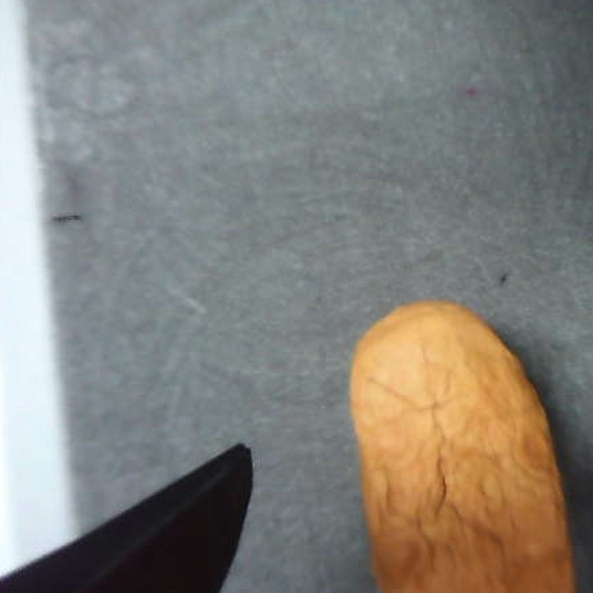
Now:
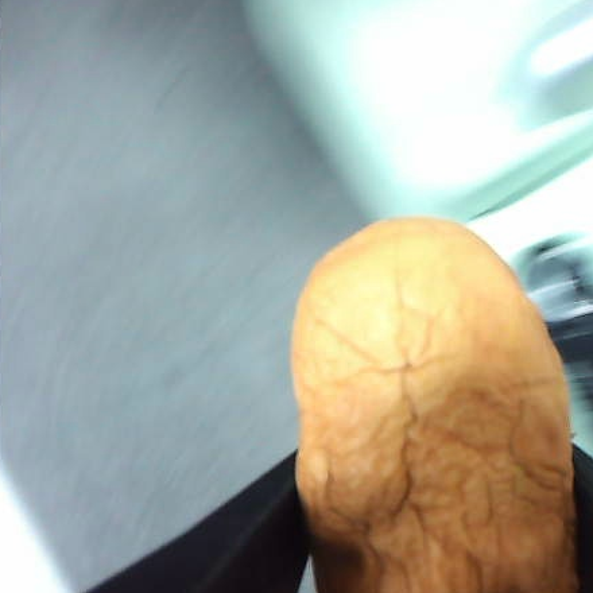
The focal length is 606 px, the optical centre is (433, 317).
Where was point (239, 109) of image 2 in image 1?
[568, 28]
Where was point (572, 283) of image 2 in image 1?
out of view
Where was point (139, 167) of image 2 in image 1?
[396, 68]
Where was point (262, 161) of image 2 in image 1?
[574, 116]
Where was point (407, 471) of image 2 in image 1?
moved
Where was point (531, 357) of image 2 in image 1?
moved
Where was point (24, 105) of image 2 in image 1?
out of view
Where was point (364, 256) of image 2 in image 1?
moved
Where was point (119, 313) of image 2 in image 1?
[293, 274]
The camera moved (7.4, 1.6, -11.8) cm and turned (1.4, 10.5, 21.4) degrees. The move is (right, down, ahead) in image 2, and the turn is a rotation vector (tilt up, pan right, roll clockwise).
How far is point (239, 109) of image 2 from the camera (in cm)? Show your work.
Same point in image 1: (568, 28)
Lens distortion: small
Corrected for the turn = (568, 28) rotated by (-1.4, -10.5, -21.4) degrees = (347, 39)
Parallax in x = 347 − 239 = 108 px
Pixels from centre = 347 − 433 = -86 px
Depth = (focal length × move right − pixels from centre × move ahead) / parallax = (606 × 7.4 − (-86) × (-11.8)) / 108 = (4484.4 − 1014.8) / 108 = 3469.6 / 108 = 32.1 cm
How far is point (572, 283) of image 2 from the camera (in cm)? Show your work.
Same point in image 1: out of view, so can't triangulate
Depth ≈ 26.9 cm
